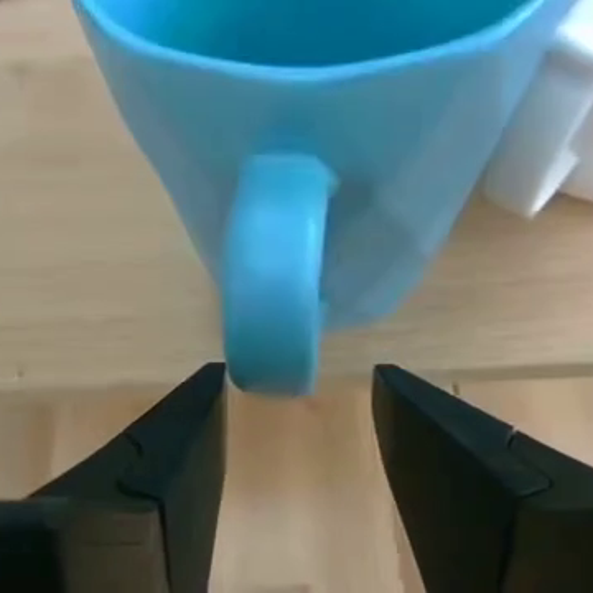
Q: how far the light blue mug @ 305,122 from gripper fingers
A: 2.2in.
